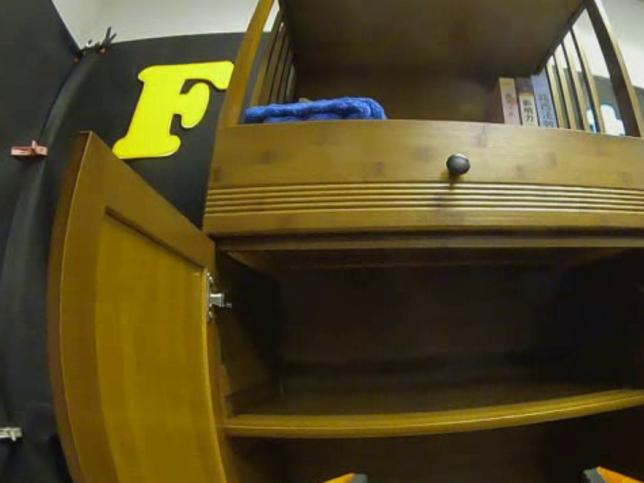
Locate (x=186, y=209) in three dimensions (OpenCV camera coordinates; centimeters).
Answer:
(-31.1, -8.3, 95.1)

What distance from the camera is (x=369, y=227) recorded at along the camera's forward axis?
18.04 inches

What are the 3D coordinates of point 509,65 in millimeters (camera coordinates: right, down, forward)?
(400, -479, 871)

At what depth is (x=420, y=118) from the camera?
912 mm

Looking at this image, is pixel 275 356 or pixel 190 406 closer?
pixel 190 406

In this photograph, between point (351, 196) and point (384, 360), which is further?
point (384, 360)

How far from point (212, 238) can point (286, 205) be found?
0.313ft

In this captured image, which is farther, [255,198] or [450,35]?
[450,35]

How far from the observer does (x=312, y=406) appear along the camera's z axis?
551mm

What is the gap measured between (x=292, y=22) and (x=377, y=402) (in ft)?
2.732

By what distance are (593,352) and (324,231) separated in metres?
0.493

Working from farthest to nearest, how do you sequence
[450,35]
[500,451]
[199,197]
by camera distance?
[199,197]
[450,35]
[500,451]

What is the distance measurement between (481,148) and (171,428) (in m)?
0.451

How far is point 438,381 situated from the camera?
0.718 metres

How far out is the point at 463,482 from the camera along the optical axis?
70.0 cm

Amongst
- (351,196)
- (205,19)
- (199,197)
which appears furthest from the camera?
(205,19)

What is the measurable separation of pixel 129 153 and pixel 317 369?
2.387 feet

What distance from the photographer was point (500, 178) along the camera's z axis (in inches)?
17.91

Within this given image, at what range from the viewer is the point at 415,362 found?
0.758 m

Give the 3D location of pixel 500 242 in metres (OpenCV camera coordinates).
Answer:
(0.196, -0.001, 0.448)

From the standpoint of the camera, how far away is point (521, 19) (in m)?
0.722

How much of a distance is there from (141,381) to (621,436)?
0.624 metres

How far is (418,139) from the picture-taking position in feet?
1.583
